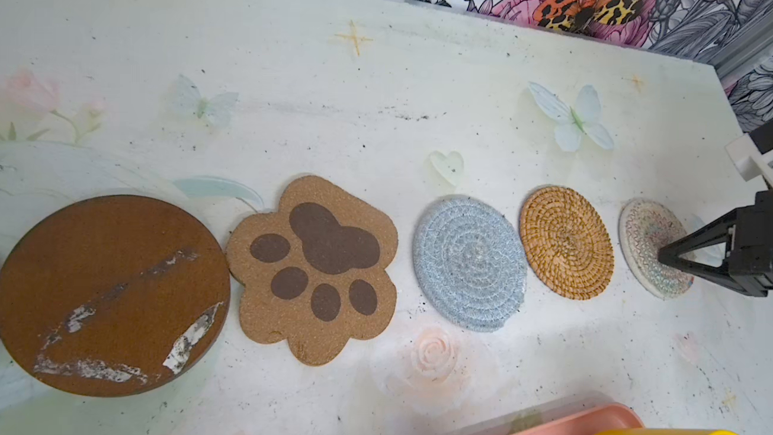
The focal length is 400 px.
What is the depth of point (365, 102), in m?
0.34
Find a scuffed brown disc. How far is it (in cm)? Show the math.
Pixel: (114, 283)
Opposite edges: (112, 196), (112, 396)
Size in pixels = 396 - 196 = 200 px
True size ~ 10.8 cm
Depth = focal length * true size / size in pixels = 400 * 10.8 / 200 = 21.6 cm
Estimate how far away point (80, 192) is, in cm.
24.1
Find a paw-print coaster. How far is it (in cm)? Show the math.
Pixel: (311, 253)
Opposite edges: (236, 229), (391, 317)
Size in pixels = sqrt((391 - 236)**2 + (317 - 229)**2) = 178 px
True size ~ 11.7 cm
Depth = focal length * true size / size in pixels = 400 * 11.7 / 178 = 26.3 cm
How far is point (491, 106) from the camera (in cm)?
40.0
